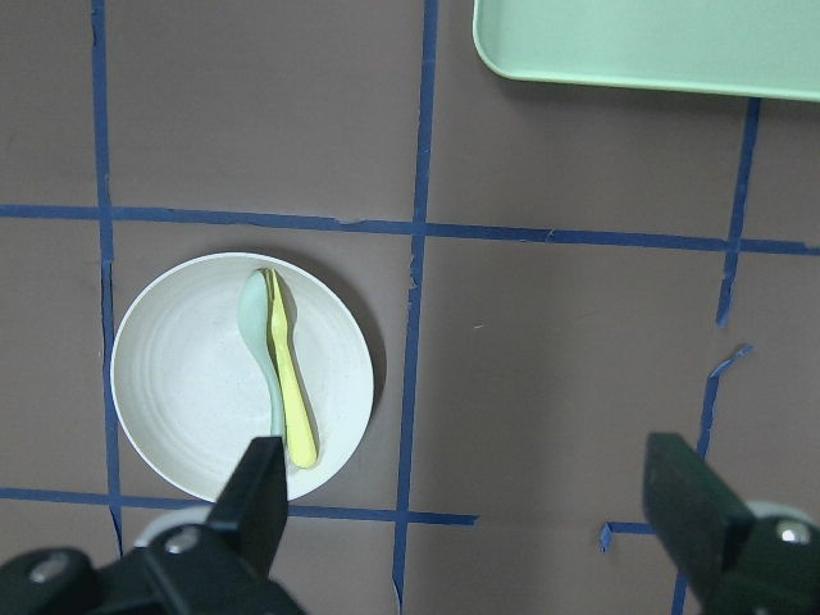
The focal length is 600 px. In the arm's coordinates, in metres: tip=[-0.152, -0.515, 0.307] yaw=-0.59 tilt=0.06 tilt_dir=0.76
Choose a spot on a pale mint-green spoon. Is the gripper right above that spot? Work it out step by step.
Pale mint-green spoon: pixel (254, 306)
Where the gripper would land: (439, 295)
Gap right in the picture ≈ -0.139 m
Gap up in the picture ≈ -0.004 m
Picture right, in the arm's axes = (cos(yaw), sin(yaw)) = (cos(-0.59), sin(-0.59)) = (0.831, -0.556)
Picture up, in the arm's axes = (-sin(yaw), cos(yaw)) = (0.556, 0.831)
Move = gap right × picture right + gap up × picture up = -0.139 × (0.831, -0.556) + (-0.004) × (0.556, 0.831) = (-0.118, 0.074) m
Target = tip + move = (-0.152, -0.515) + (-0.118, 0.074) = (-0.270, -0.441) m
Distance to move = √((-0.118)² + 0.074²) = 0.139 m
Lined up (within 0.02 m)? 0.139 ≥ 0.02, so no
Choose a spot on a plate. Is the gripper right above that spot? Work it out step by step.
Plate: pixel (192, 402)
Where the gripper would land: (439, 295)
Gap right in the picture ≈ -0.199 m
Gap up in the picture ≈ -0.085 m
Picture right, in the arm's axes = (cos(yaw), sin(yaw)) = (cos(-0.59), sin(-0.59)) = (0.831, -0.556)
Picture up, in the arm's axes = (-sin(yaw), cos(yaw)) = (0.556, 0.831)
Move = gap right × picture right + gap up × picture up = -0.199 × (0.831, -0.556) + (-0.085) × (0.556, 0.831) = (-0.213, 0.040) m
Target = tip + move = (-0.152, -0.515) + (-0.213, 0.040) = (-0.365, -0.475) m
Distance to move = √((-0.213)² + 0.040²) = 0.217 m
Lined up (within 0.02 m)? 0.217 ≥ 0.02, so no
